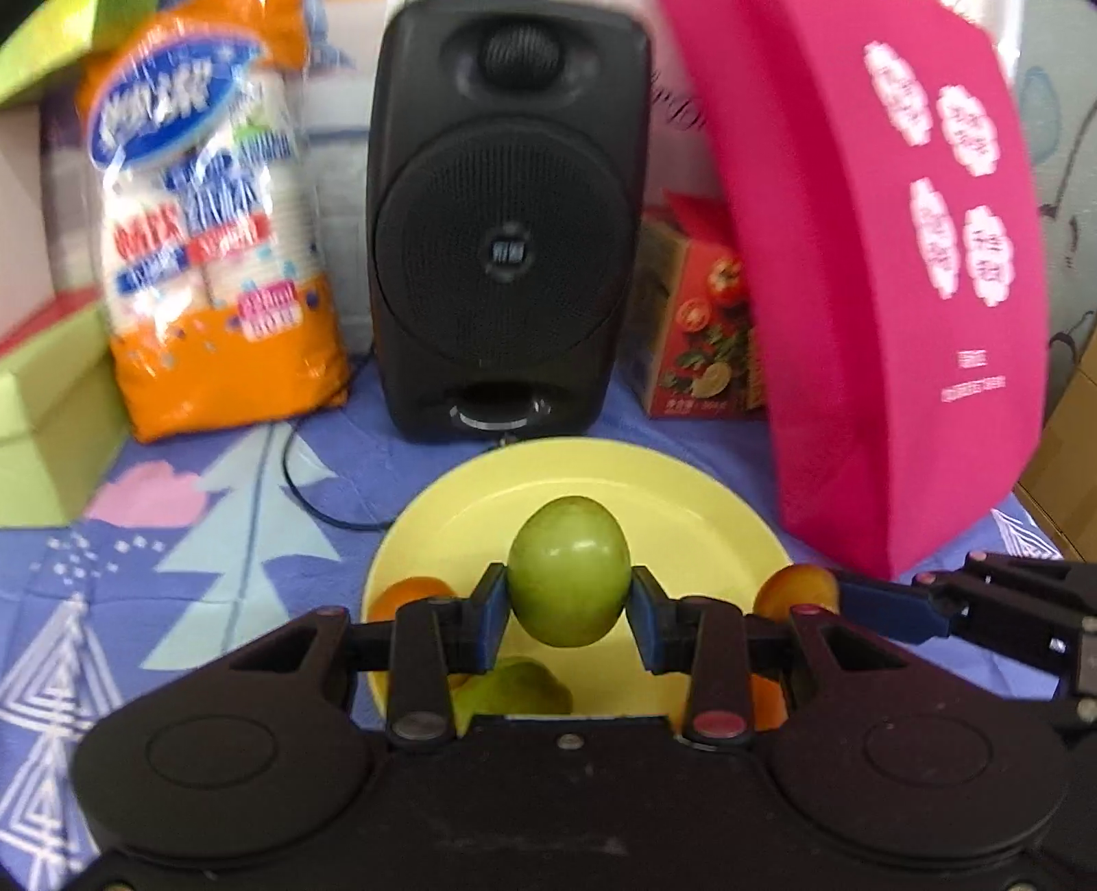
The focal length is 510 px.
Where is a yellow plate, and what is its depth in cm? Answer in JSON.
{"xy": [694, 533], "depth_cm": 24.1}
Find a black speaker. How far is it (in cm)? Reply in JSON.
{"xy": [508, 134], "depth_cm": 17.9}
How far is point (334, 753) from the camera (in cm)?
5.1
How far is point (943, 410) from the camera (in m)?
0.226
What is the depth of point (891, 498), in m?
0.189
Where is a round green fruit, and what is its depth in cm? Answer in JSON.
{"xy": [569, 564], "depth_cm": 12.8}
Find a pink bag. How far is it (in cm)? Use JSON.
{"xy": [866, 131], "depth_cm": 18.0}
